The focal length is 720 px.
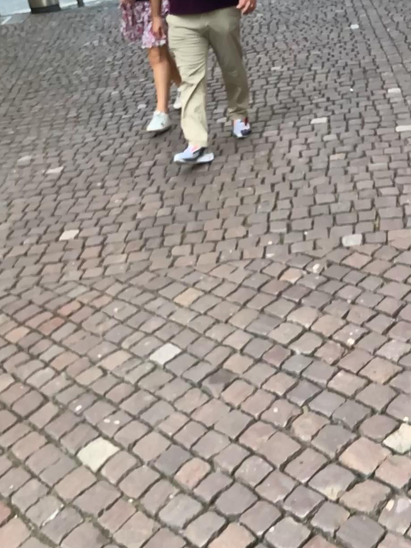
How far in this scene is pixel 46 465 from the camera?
2236 millimetres

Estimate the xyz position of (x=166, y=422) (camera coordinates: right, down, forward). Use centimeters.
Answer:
(-12, 46, 227)

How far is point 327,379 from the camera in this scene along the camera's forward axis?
227 centimetres

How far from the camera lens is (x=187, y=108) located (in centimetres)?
462

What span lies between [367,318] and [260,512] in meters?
0.88

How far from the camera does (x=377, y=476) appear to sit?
6.15ft

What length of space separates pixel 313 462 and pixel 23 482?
0.87 meters

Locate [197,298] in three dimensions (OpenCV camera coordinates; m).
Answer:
(-0.03, 0.10, 2.88)

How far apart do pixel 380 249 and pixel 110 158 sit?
2.28 meters

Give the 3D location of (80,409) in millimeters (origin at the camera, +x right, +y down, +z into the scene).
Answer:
(-416, 450, 2437)

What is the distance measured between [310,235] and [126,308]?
2.82ft

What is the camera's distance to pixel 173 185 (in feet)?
13.2

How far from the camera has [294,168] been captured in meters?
3.83

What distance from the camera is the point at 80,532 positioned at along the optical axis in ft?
6.46

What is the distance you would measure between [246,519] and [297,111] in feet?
10.5

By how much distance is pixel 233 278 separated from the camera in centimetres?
295

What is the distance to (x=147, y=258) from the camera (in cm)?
329
